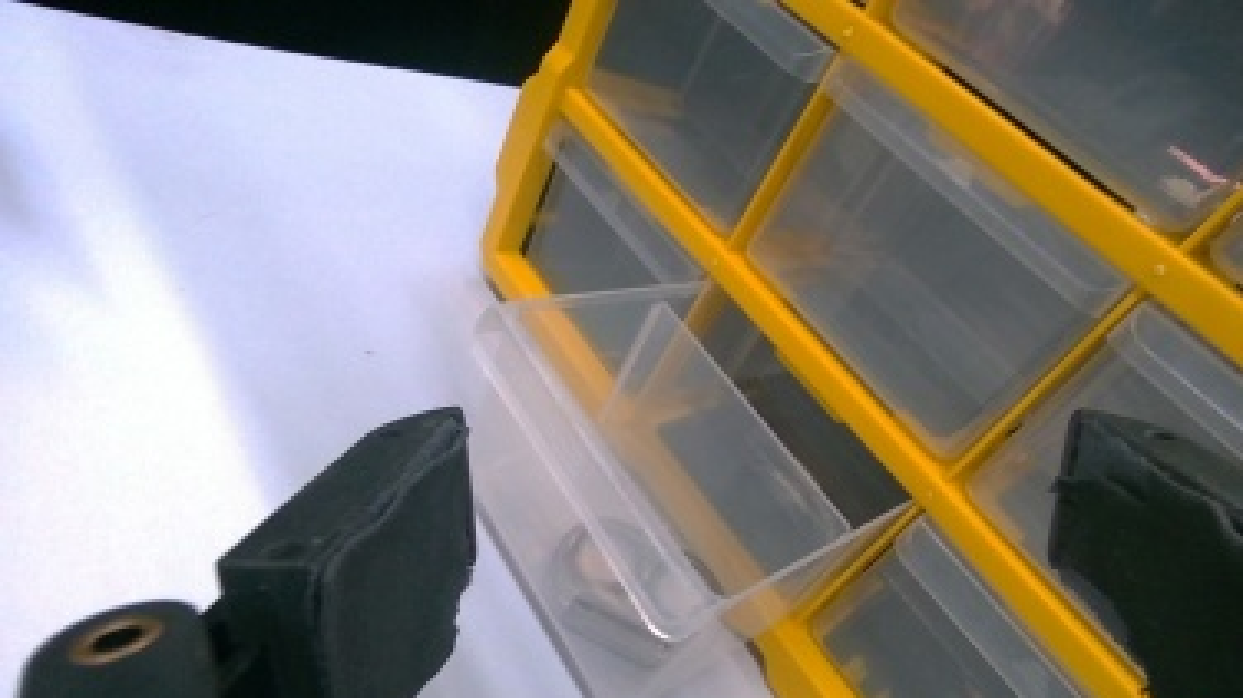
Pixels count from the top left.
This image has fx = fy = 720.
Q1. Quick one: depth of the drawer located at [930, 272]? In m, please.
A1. about 0.235 meters

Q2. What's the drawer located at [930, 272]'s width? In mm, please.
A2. about 109 millimeters

